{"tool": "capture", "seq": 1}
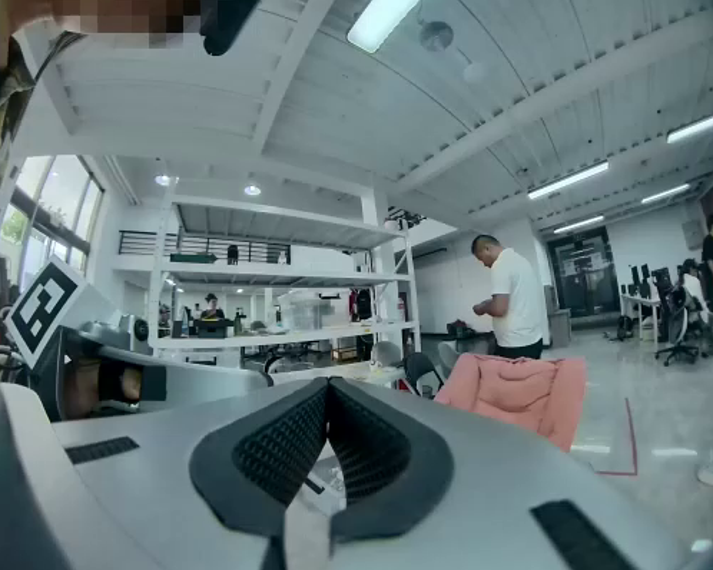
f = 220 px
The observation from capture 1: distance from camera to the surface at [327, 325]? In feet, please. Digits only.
5.3
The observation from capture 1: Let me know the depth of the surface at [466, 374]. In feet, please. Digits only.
3.5
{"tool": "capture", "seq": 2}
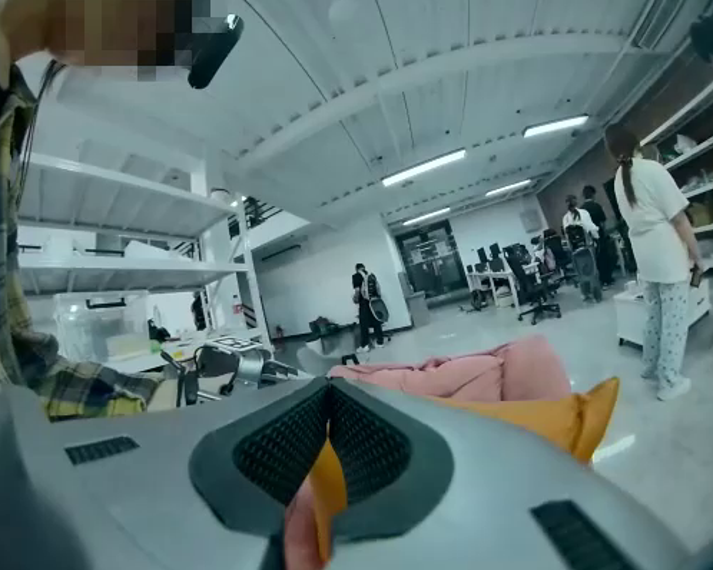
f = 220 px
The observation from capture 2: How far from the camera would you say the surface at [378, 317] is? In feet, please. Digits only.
12.7
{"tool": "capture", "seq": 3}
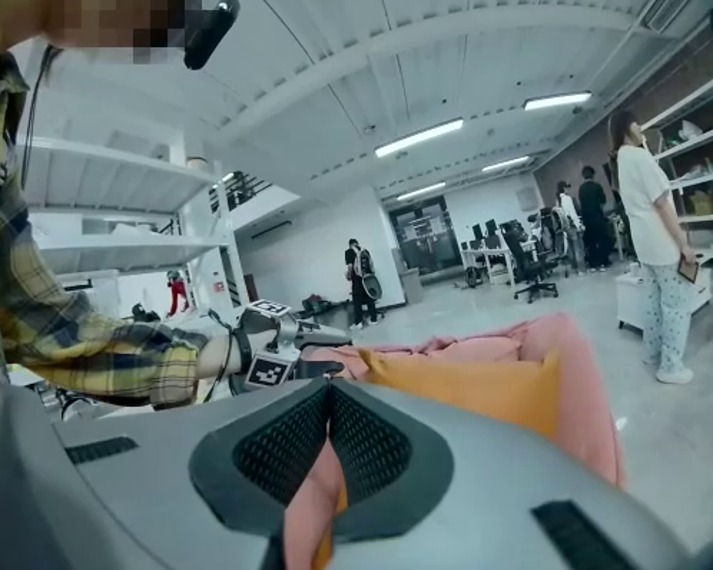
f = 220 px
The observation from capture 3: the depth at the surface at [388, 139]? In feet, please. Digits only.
10.0
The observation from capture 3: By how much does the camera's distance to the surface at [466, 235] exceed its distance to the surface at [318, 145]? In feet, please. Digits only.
7.7
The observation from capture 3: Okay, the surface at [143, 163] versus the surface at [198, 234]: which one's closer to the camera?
surface at [143, 163]
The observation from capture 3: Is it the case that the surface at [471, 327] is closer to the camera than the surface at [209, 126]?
no
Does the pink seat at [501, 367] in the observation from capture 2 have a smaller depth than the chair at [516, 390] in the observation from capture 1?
yes
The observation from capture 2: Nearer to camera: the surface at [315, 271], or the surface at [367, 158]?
surface at [367, 158]
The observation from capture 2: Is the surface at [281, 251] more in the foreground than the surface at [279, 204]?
no
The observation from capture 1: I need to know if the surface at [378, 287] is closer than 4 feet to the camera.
no
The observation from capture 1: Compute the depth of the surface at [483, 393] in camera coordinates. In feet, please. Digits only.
3.2
